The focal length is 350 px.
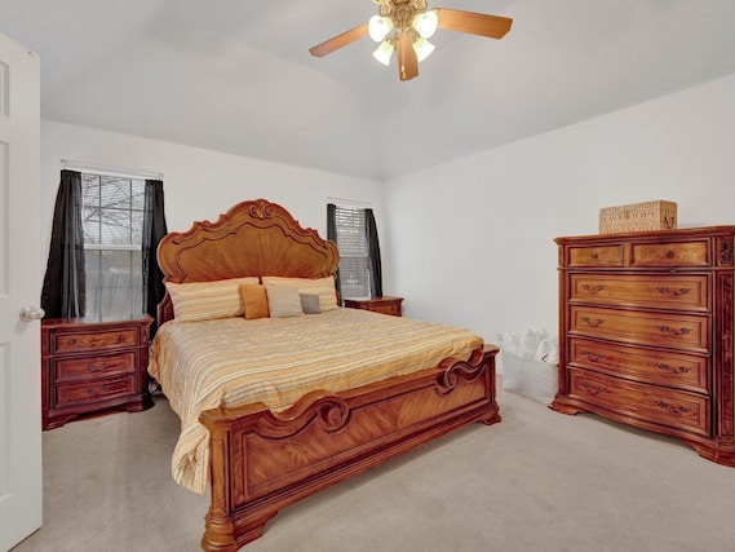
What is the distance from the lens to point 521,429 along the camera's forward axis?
258 centimetres

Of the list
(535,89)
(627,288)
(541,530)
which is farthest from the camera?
(535,89)

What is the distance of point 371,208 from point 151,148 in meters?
2.82

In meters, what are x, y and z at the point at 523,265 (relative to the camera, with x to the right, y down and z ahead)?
(1.59, -0.11, 3.70)

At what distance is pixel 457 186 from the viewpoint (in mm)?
4292

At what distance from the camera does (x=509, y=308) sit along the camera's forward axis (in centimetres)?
383

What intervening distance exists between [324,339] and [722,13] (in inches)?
125

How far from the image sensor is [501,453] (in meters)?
2.25

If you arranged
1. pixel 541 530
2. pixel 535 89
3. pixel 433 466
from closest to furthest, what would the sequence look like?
pixel 541 530, pixel 433 466, pixel 535 89

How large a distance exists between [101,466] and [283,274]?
2.45 m

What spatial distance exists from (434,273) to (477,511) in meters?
3.15

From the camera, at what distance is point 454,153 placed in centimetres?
421

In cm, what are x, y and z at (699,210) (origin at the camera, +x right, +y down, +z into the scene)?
(241, -48, 270)

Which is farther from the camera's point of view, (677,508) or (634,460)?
(634,460)

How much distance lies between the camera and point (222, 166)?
382 cm

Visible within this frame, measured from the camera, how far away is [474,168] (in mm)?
4116

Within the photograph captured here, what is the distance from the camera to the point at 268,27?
2.61m

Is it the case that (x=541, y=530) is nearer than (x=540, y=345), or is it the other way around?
(x=541, y=530)

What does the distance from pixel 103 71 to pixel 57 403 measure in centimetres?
260

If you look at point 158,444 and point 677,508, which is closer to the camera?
point 677,508

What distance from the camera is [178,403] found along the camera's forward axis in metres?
2.01

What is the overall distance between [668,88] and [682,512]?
2836 mm

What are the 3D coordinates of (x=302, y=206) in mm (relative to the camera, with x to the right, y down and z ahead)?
(-836, -892, 4458)
